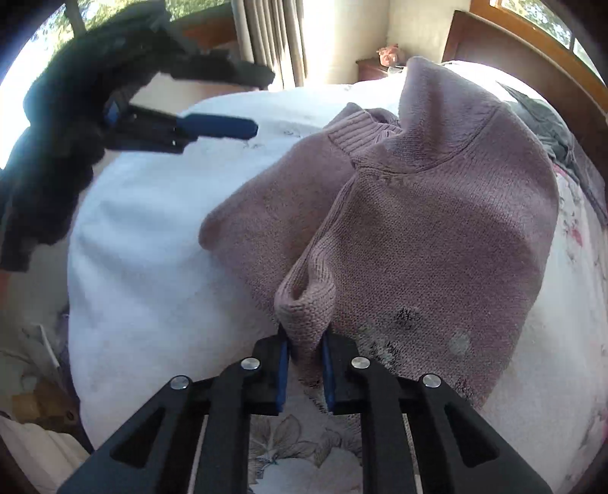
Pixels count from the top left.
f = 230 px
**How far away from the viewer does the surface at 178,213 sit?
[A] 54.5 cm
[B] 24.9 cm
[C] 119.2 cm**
B

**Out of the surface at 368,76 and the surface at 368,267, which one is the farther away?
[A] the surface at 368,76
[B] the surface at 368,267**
A

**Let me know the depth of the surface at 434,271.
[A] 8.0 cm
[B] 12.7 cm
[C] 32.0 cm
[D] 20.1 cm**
B

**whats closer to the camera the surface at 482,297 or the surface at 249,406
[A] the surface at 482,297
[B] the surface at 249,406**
B

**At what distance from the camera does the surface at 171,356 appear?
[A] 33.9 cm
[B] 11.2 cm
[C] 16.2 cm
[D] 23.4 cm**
C

